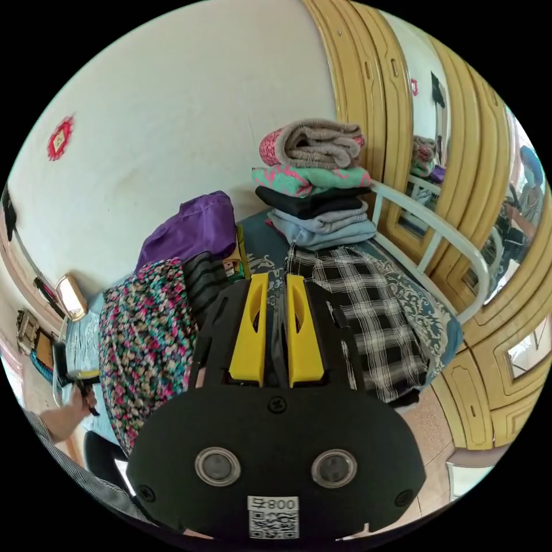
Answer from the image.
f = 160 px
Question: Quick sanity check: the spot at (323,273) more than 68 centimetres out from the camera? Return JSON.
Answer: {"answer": false}

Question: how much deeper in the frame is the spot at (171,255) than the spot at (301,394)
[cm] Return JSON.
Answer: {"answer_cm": 32.1}

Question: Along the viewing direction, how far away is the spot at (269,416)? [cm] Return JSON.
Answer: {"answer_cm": 4.1}

